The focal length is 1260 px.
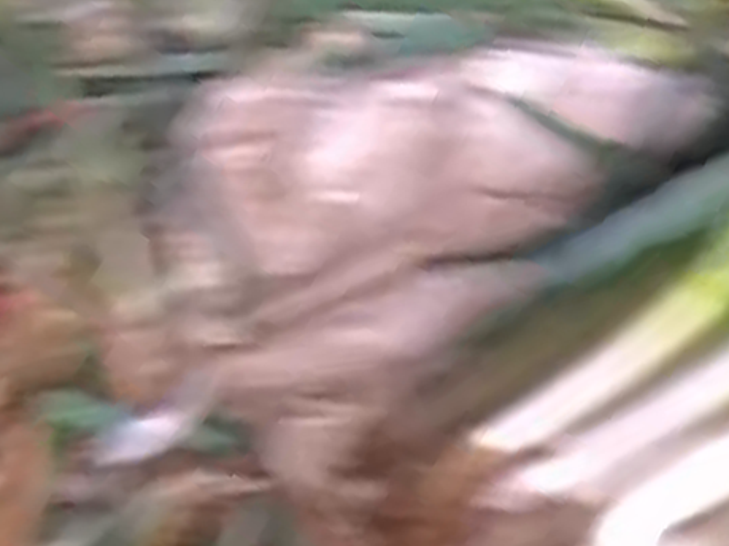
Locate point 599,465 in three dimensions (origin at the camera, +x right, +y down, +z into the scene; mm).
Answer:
(190, 156, 998)

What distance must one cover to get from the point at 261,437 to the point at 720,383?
0.454 meters

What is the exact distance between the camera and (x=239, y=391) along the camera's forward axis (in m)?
1.306

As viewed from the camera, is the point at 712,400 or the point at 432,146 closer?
the point at 712,400

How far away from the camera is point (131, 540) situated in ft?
3.673

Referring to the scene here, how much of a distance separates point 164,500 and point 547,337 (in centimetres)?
39.0

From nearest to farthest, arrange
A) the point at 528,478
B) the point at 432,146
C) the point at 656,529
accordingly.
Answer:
the point at 656,529, the point at 528,478, the point at 432,146

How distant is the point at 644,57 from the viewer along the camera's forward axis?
1.563 meters

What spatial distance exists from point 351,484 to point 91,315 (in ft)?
1.014

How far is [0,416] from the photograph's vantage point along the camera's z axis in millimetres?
1178

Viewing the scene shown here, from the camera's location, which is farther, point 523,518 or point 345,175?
point 345,175

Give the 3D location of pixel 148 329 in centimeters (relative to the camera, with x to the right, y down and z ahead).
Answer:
(-21.3, 5.7, 125.6)

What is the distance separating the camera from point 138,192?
143.4 cm

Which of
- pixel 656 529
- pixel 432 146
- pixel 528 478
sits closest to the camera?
pixel 656 529

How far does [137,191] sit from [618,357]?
604 millimetres

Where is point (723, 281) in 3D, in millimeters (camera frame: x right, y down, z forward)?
(326, 8, 1125)

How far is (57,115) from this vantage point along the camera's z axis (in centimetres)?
150.5

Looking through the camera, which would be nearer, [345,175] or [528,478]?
[528,478]

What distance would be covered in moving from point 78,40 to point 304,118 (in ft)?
1.199

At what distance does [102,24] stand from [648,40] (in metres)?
0.732

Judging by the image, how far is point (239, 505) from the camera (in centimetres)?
114.9

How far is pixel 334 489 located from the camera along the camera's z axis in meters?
1.147

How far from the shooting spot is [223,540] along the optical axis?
1130 millimetres
